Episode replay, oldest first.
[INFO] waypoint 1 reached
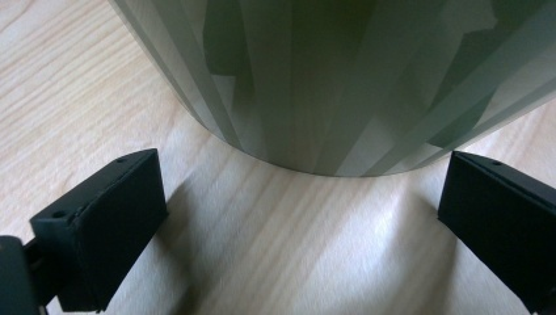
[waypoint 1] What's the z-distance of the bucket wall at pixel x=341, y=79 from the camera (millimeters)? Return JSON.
{"result_mm": 54}
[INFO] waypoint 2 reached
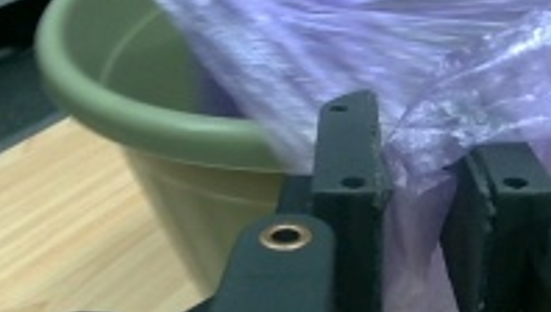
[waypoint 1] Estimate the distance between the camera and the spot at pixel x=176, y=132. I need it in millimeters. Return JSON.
{"result_mm": 108}
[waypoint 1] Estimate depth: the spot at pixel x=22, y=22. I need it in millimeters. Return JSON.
{"result_mm": 132}
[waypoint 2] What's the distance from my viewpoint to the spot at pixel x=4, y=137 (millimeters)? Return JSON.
{"result_mm": 1799}
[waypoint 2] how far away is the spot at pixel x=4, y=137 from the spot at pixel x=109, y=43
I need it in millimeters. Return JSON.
{"result_mm": 1692}
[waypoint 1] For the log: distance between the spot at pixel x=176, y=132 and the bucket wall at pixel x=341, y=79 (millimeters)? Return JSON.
{"result_mm": 74}
